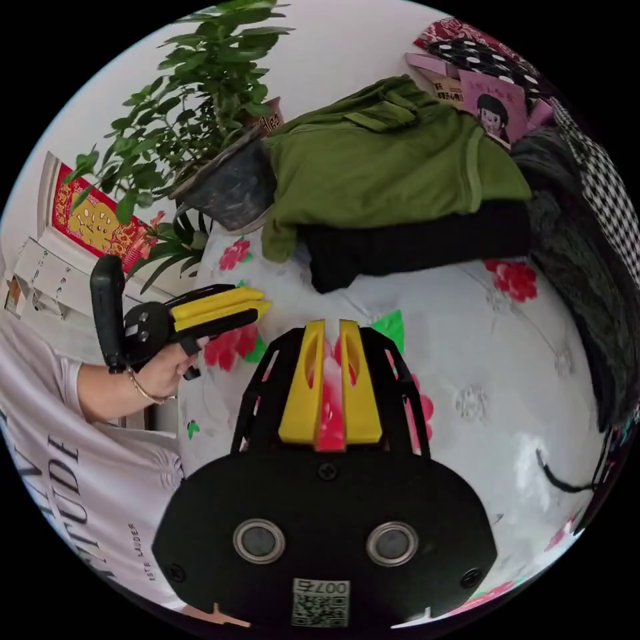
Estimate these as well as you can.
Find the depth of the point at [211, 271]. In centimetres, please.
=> 40.1
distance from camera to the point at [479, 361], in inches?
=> 5.9
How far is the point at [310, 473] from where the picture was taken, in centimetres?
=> 4.3
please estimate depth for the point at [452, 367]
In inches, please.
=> 6.3
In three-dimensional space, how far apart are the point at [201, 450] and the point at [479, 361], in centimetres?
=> 42.5
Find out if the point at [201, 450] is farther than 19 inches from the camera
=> Nope
